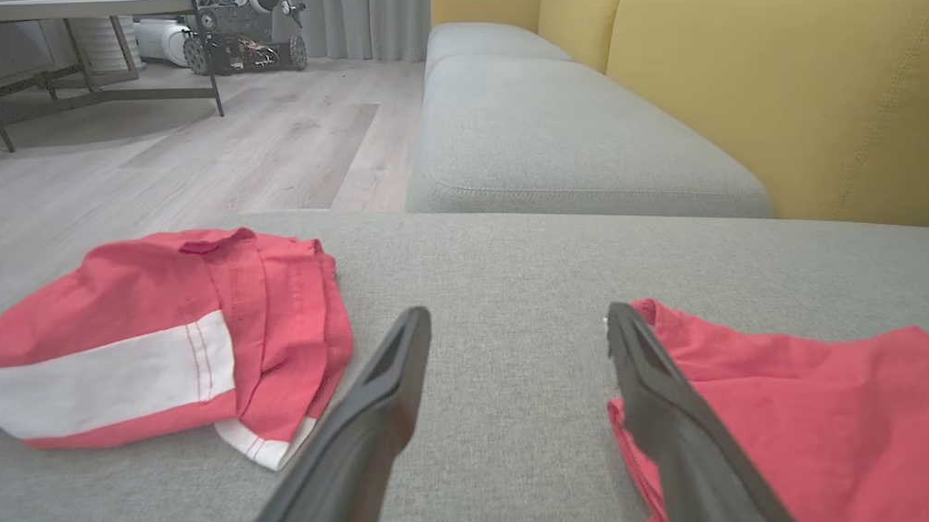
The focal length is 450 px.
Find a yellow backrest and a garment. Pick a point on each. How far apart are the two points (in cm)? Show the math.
Yellow backrest: at (860, 64), depth ≈ 59.1 cm
Garment: at (187, 335), depth ≈ 22.2 cm
Gap in the image plane ≈ 71.1 cm
Depth gap = 59.1 - 22.2 = 36.9 cm
Straight-line distance = sqrt(gap in the image plane^2 + depth gap^2) = sqrt(71.1^2 + 36.9^2) = 80.1 cm
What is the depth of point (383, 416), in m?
0.077
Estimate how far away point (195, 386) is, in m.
0.217
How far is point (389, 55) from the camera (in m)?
3.384
